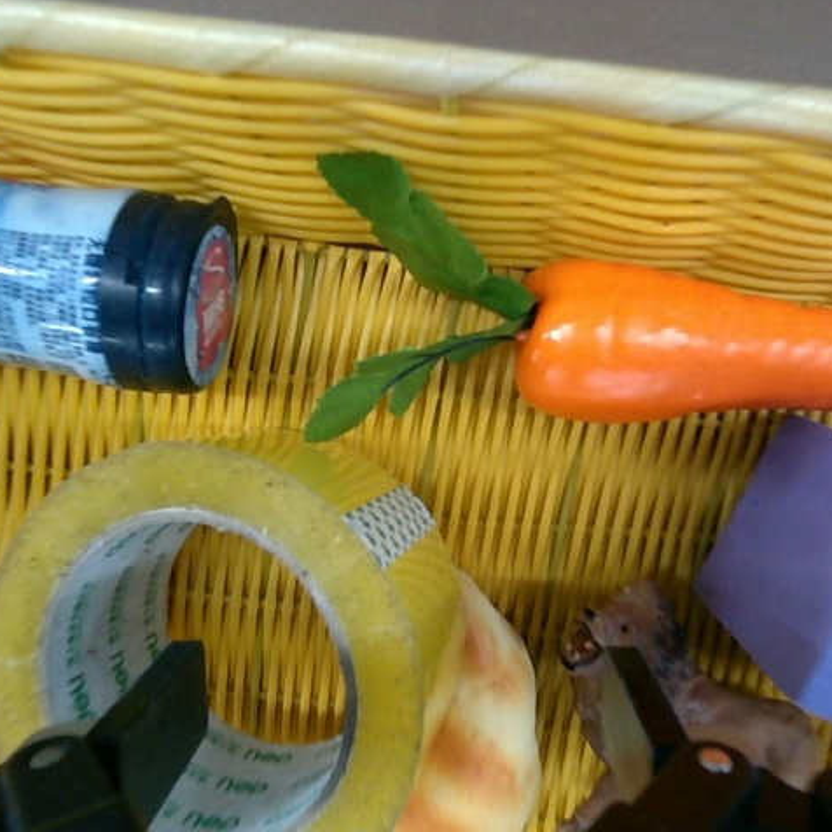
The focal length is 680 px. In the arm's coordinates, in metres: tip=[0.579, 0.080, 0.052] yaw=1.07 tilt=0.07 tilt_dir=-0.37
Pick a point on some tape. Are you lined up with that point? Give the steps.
Tape: at (76, 612)
Where the gripper would land: (410, 661)
Offset right in the image ≈ -0.084 m
Offset up in the image ≈ 0.011 m
Image right, in the arm's axes = (cos(yaw), sin(yaw)) = (cos(1.07), sin(1.07)) = (0.480, 0.877)
Image up, in the arm's axes = (-sin(yaw), cos(yaw)) = (-0.877, 0.480)
Move = offset right × image right + offset up × image up = -0.084 × (0.480, 0.877) + 0.011 × (-0.877, 0.480) = (-0.050, -0.068) m
Target = tip + move = (0.579, 0.080) + (-0.050, -0.068) = (0.529, 0.012) m
Length of the move = √((-0.050)² + (-0.068)²) = 0.084 m
Lined up (within 0.02 m)? 0.084 ≥ 0.02, so no
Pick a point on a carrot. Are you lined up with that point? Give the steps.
Carrot: at (619, 343)
Where the gripper would land: (410, 661)
Offset right in the image ≈ 0.052 m
Offset up in the image ≈ 0.075 m
Image right, in the arm's axes = (cos(yaw), sin(yaw)) = (cos(1.07), sin(1.07)) = (0.480, 0.877)
Image up, in the arm's axes = (-sin(yaw), cos(yaw)) = (-0.877, 0.480)
Move = offset right × image right + offset up × image up = 0.052 × (0.480, 0.877) + 0.075 × (-0.877, 0.480) = (-0.041, 0.082) m
Target = tip + move = (0.579, 0.080) + (-0.041, 0.082) = (0.538, 0.162) m
Length of the move = √((-0.041)² + 0.082²) = 0.092 m
Lined up (within 0.02 m)? 0.092 ≥ 0.02, so no
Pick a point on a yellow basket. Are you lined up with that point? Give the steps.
Yellow basket: at (806, 194)
Where the gripper would land: (410, 661)
Offset right in the image ≈ 0.090 m
Offset up in the image ≈ 0.109 m
Image right, in the arm's axes = (cos(yaw), sin(yaw)) = (cos(1.07), sin(1.07)) = (0.480, 0.877)
Image up, in the arm's axes = (-sin(yaw), cos(yaw)) = (-0.877, 0.480)
Move = offset right × image right + offset up × image up = 0.090 × (0.480, 0.877) + 0.109 × (-0.877, 0.480) = (-0.052, 0.131) m
Target = tip + move = (0.579, 0.080) + (-0.052, 0.131) = (0.527, 0.211) m
Length of the move = √((-0.052)² + 0.131²) = 0.141 m
Lined up (within 0.02 m)? 0.141 ≥ 0.02, so no
